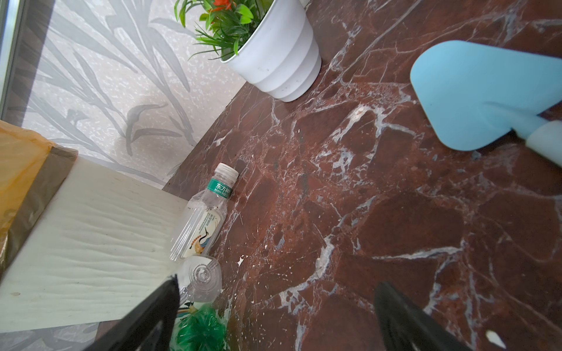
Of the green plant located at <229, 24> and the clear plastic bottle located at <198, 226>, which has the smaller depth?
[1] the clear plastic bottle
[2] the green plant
2
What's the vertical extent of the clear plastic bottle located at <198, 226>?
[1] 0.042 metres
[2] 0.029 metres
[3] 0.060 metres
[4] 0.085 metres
3
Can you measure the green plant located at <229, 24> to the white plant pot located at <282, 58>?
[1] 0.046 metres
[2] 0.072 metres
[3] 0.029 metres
2
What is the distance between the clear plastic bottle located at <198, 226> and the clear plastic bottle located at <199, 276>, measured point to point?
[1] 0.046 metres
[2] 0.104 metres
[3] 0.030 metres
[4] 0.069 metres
4
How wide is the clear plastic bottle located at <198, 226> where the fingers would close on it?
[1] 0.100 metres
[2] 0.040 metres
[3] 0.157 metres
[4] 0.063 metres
4
